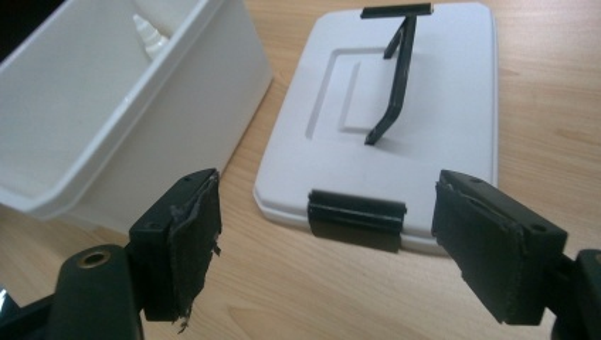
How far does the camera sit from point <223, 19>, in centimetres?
Around 24.7 cm.
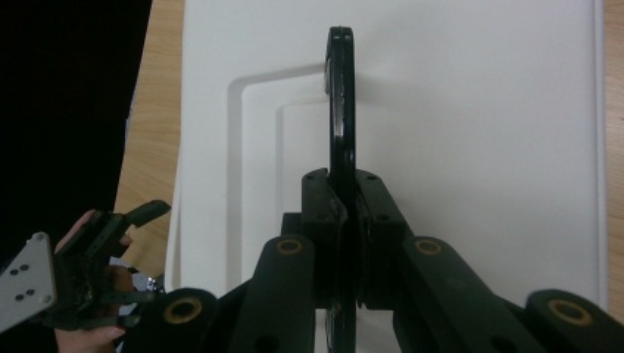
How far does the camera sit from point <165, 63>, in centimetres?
Around 43.6 cm.
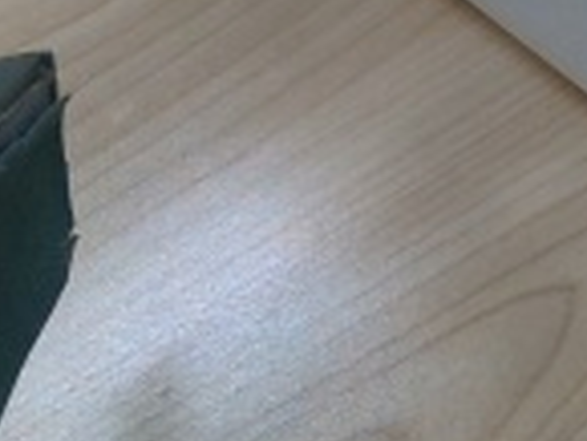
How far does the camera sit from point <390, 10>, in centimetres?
Around 17.8 cm.
